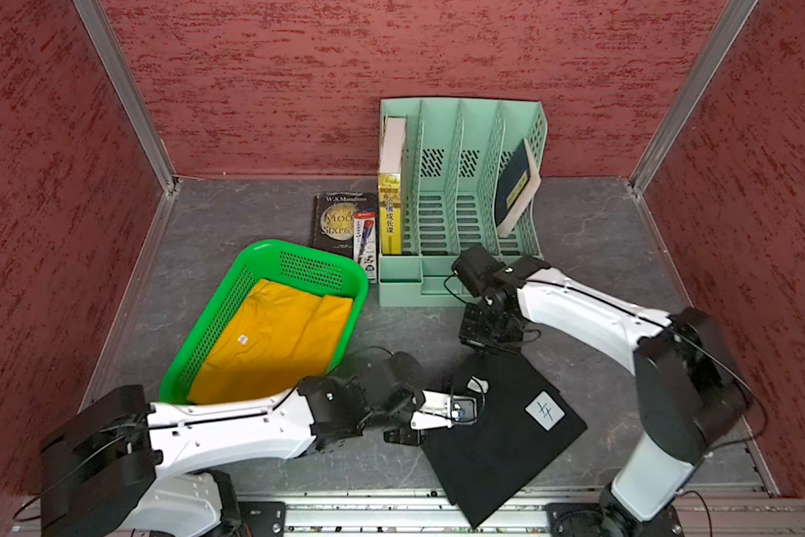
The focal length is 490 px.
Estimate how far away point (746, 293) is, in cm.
91.7
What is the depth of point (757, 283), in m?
0.89
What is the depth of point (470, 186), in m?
1.19
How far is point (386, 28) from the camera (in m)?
0.96
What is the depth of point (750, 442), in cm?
89.2
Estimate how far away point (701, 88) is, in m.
1.03
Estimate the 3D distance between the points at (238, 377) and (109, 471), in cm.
46.1
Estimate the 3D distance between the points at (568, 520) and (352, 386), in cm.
42.9
